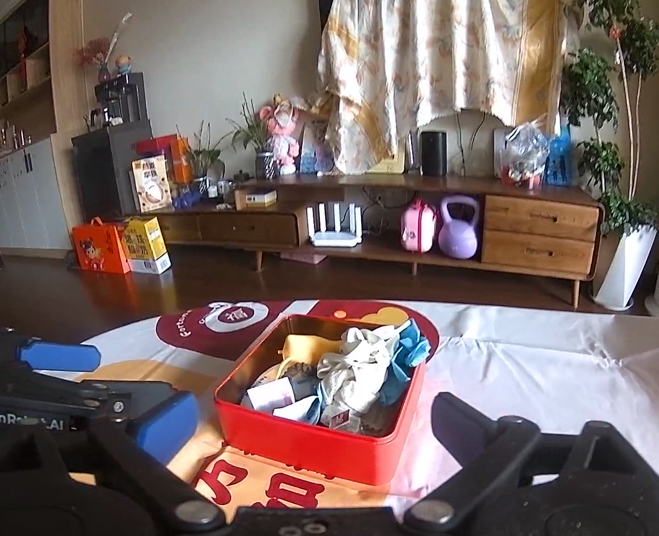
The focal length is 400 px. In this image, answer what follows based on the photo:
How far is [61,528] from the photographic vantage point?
0.040 meters

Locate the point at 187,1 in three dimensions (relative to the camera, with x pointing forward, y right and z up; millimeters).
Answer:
(1920, -834, 1637)

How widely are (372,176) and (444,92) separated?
52.6 centimetres

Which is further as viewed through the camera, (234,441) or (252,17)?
(252,17)

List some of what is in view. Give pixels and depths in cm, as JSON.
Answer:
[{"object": "red tin box", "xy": [304, 440], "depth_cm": 32.4}, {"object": "white cloth", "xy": [357, 367], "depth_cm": 38.0}, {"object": "TV cabinet", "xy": [405, 227], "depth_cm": 170.4}, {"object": "blue cloth", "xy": [408, 346], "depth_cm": 39.6}]

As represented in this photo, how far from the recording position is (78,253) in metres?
2.314

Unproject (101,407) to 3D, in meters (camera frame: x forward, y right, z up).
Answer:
(0.139, -0.094, -0.056)

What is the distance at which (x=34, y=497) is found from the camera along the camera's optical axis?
0.147 feet

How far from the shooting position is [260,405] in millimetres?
361

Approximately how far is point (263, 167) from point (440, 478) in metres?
1.789

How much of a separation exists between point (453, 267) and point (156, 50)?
219.5 centimetres

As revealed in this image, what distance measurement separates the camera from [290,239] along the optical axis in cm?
190.2

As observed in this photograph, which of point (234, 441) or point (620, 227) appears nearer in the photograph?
point (234, 441)

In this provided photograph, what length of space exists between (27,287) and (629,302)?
3561mm

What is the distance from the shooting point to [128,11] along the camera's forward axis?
2.048 m

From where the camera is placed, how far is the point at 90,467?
0.072m

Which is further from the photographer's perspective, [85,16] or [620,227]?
[85,16]

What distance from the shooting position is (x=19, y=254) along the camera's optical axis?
9.655ft
